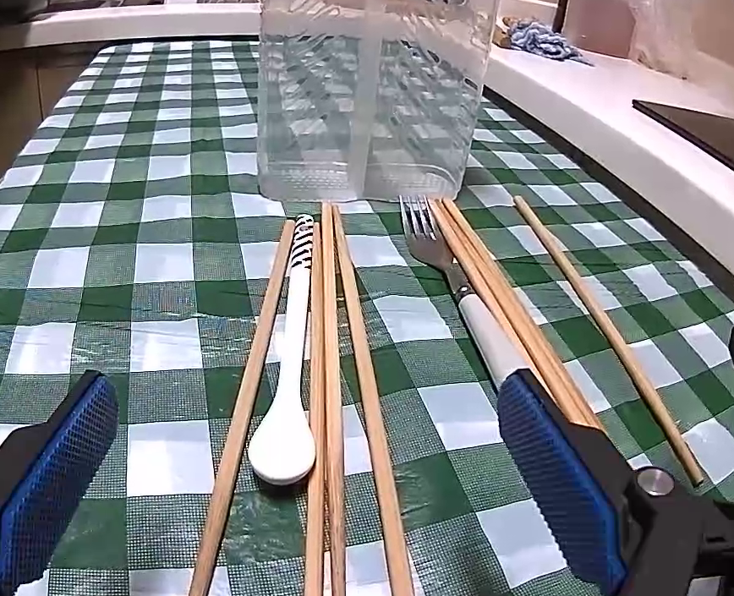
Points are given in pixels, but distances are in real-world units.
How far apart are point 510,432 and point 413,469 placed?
0.08 metres

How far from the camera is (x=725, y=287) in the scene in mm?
308

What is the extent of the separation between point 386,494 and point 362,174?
21.8 centimetres

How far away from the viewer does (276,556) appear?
0.498 ft

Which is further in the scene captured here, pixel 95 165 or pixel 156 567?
pixel 95 165

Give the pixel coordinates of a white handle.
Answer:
(489, 340)

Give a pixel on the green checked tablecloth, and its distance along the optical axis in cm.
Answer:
(108, 223), 28.0 cm

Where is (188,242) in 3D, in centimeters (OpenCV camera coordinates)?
(-10.0, -3.0, 27.8)

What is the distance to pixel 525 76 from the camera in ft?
1.63

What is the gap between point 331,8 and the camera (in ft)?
0.85

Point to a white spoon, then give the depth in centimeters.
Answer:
(289, 401), 19.6 centimeters

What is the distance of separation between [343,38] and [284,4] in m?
0.04

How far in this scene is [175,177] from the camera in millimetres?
337

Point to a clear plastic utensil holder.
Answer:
(371, 95)

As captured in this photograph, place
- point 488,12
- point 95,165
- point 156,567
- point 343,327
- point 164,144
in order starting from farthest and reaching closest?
point 164,144, point 95,165, point 488,12, point 343,327, point 156,567

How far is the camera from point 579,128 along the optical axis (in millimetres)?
432

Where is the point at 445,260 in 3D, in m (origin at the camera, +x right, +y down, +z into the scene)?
(0.045, -0.021, 0.296)

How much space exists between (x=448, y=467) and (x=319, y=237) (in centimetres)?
15.6

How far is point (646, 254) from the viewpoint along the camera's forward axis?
0.34 m

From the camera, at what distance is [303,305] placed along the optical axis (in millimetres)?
245

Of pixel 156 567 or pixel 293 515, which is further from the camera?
pixel 293 515
